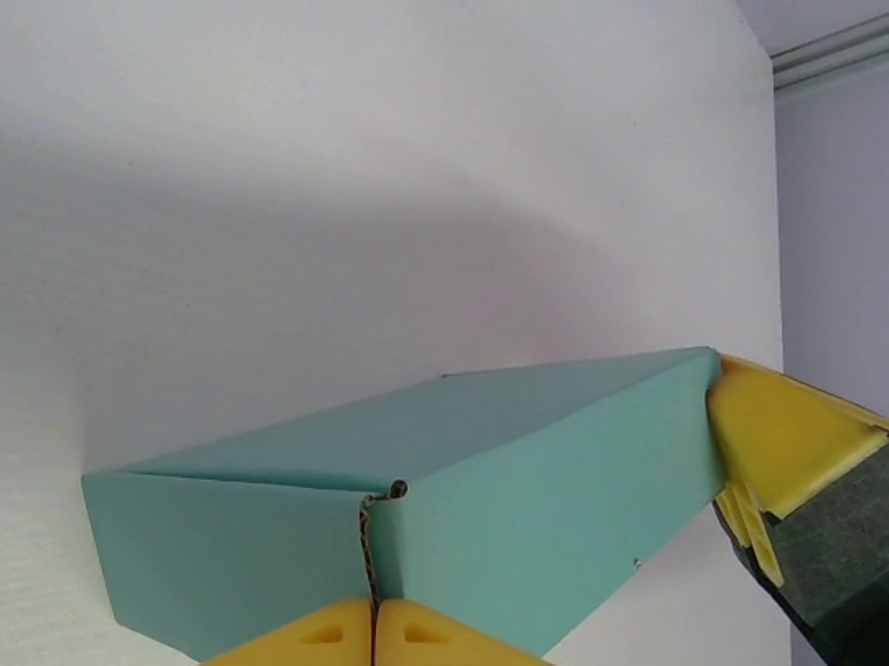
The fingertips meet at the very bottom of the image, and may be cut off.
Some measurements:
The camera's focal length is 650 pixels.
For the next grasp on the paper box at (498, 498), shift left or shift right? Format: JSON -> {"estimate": "right"}
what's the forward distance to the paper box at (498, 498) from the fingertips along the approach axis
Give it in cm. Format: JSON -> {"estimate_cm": 2.0}
